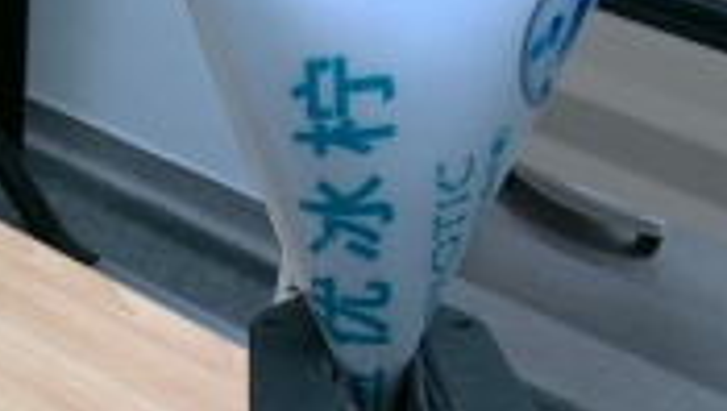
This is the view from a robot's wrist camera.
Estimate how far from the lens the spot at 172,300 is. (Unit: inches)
56.6
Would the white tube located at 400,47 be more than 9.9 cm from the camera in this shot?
no
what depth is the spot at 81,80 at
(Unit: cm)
168.1
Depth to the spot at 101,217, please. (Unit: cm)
163.6
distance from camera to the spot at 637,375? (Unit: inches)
62.9
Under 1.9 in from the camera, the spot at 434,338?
no
